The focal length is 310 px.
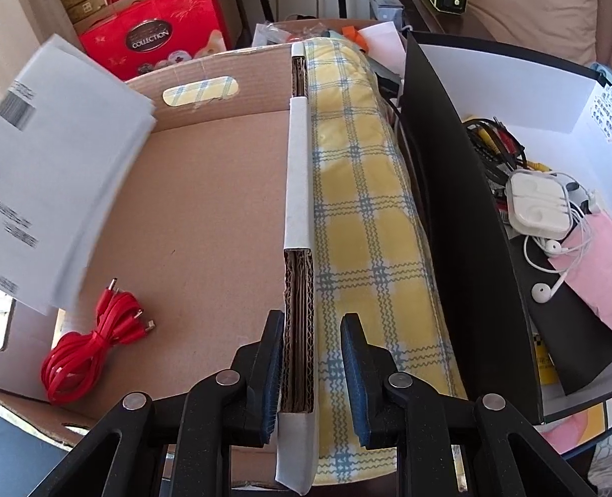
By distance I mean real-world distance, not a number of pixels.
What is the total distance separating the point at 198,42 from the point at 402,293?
2.241ft

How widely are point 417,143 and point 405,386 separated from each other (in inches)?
9.62

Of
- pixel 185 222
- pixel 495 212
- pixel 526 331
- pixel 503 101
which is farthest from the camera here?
pixel 503 101

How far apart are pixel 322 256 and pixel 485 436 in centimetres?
13.1

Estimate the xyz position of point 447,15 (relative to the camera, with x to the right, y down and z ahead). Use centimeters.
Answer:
(24.4, -40.5, 38.5)

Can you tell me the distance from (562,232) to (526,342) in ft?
0.520

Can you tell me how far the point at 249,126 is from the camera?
0.770 ft

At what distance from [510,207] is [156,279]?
0.887ft

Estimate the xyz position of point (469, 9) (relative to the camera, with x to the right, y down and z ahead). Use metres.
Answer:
(0.307, -0.450, 0.393)

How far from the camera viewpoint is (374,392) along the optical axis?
0.250 ft

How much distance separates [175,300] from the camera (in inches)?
6.62

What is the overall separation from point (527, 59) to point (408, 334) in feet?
1.098

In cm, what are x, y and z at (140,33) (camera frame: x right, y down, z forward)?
(-36.8, -46.6, 48.6)

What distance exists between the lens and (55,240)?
3.90 inches

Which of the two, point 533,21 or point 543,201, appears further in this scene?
point 533,21

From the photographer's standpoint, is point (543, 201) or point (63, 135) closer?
point (63, 135)

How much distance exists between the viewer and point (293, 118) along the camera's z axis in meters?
0.142

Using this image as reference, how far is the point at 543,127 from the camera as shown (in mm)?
306

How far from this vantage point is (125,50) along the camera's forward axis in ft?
1.673

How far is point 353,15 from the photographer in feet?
2.772

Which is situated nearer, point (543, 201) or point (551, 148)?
point (543, 201)

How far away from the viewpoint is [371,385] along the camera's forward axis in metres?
0.079

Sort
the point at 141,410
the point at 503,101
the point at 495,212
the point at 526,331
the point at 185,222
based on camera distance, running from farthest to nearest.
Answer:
the point at 503,101, the point at 185,222, the point at 495,212, the point at 526,331, the point at 141,410
